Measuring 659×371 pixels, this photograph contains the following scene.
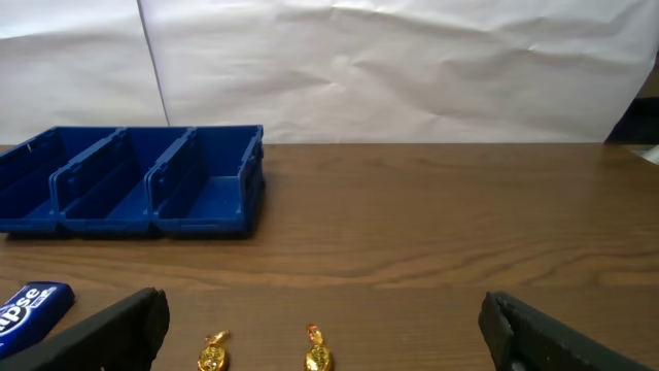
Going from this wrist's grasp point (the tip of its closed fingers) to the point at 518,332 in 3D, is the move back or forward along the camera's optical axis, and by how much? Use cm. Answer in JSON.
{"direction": "back", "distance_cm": 1.7}

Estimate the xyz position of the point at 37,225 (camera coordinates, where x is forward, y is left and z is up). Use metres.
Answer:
(0.360, 0.312, -0.039)

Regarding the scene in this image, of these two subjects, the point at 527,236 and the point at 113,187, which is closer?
the point at 527,236

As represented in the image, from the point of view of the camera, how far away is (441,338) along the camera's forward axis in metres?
0.27

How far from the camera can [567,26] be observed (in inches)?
20.27

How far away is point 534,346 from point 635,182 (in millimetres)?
576

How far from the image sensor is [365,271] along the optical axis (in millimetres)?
339

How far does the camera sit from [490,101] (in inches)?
22.79

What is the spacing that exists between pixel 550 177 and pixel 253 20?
19.99 inches

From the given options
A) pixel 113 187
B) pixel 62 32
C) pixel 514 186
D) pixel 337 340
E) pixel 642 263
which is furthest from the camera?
pixel 62 32

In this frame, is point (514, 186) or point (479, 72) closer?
point (514, 186)

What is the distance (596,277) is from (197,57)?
597 mm

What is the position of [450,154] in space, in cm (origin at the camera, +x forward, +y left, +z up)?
(58.0, -21.1, 6.0)

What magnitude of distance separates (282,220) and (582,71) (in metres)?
0.55

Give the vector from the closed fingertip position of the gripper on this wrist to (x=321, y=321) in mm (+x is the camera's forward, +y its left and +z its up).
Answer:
(189, 5, -83)

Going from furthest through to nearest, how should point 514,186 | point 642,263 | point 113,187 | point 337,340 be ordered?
point 514,186
point 113,187
point 642,263
point 337,340

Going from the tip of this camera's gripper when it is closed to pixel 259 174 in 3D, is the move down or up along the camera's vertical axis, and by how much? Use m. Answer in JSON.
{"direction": "up", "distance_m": 0.049}

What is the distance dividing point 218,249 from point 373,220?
7.22 inches

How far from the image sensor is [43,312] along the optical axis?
274mm

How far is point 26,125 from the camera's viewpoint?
1.988 ft

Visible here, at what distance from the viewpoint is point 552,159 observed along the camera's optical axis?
0.56m

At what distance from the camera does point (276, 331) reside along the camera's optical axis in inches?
11.02

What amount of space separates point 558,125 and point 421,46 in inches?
11.73

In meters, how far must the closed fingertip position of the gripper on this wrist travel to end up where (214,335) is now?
0.22

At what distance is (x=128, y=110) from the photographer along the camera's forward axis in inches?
22.98

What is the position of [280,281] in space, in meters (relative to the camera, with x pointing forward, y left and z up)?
(0.328, 0.046, -0.090)

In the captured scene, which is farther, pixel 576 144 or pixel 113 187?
pixel 576 144
